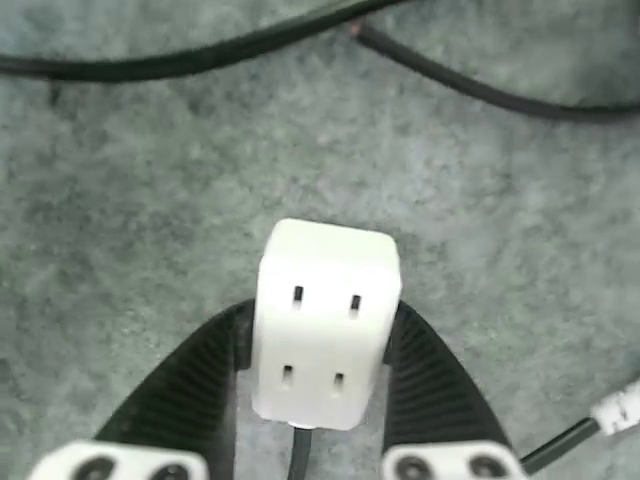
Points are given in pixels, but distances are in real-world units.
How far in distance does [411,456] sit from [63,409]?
11.3 centimetres

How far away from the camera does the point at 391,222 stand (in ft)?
0.43

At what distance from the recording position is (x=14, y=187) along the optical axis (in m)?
0.11

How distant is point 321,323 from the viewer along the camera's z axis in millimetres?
108

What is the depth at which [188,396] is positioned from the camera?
90 millimetres

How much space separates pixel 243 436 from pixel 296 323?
0.06 meters

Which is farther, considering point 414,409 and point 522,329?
point 522,329

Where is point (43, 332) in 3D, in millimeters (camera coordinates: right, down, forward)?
(-77, 27, 129)

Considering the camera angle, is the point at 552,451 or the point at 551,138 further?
the point at 552,451

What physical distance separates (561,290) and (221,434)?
112 millimetres

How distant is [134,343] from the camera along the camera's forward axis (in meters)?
0.13

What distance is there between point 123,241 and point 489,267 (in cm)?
10.6

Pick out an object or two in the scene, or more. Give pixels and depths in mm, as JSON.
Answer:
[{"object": "white outlet socket", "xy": [326, 291], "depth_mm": 104}]

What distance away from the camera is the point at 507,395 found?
155mm

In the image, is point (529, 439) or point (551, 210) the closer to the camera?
point (551, 210)

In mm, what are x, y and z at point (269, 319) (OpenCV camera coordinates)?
(-11, 20, 109)

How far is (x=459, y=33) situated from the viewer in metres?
0.12

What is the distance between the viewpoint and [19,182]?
114mm
